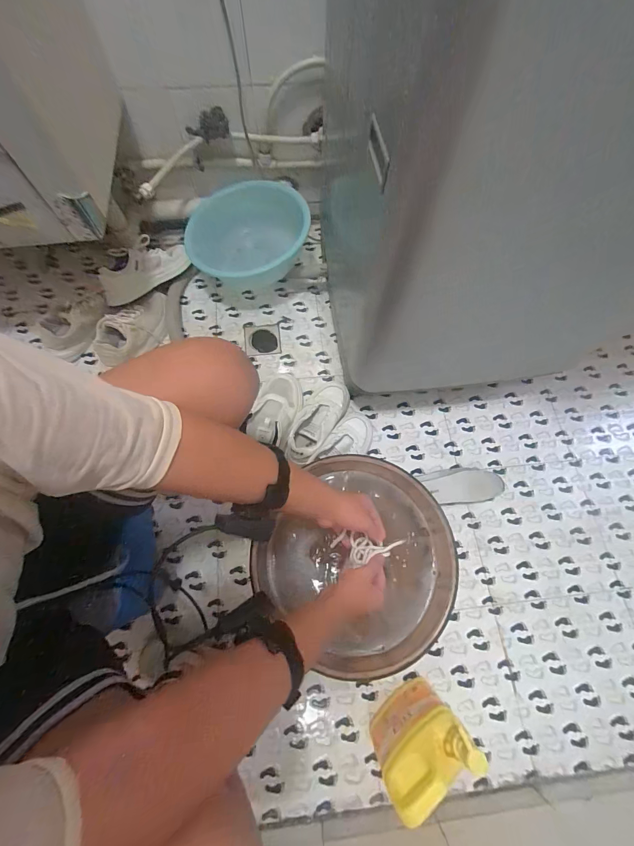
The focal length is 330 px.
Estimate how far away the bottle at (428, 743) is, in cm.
55.9
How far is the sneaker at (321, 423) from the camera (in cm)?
83.2
